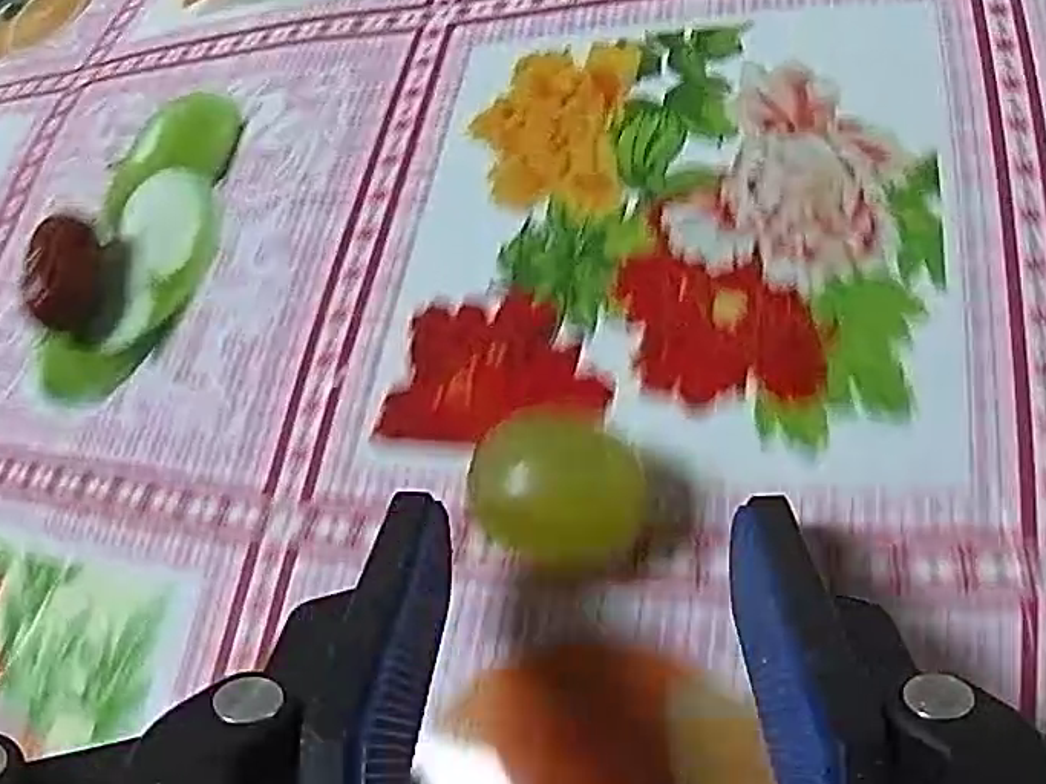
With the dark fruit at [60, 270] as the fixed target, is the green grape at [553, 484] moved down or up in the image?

Up.

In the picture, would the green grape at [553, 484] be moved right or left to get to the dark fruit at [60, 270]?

Left.

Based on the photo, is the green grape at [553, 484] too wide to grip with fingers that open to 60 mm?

Nope.

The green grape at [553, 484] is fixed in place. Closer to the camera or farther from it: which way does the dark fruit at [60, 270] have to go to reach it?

Closer.

